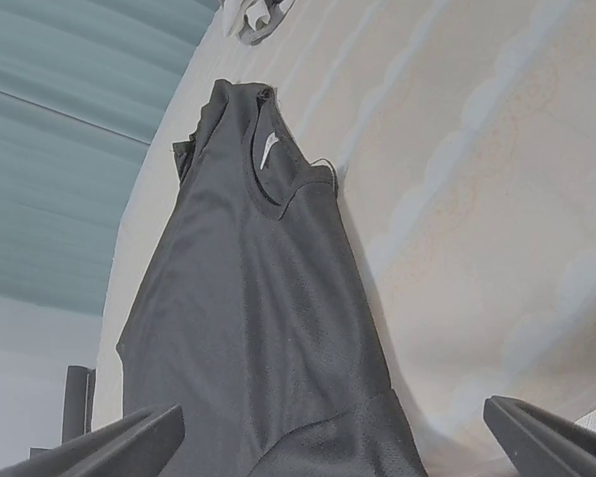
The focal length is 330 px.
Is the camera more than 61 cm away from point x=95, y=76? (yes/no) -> yes
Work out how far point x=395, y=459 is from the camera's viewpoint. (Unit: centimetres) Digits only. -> 12.0
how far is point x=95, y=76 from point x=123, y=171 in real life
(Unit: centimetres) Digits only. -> 56.3
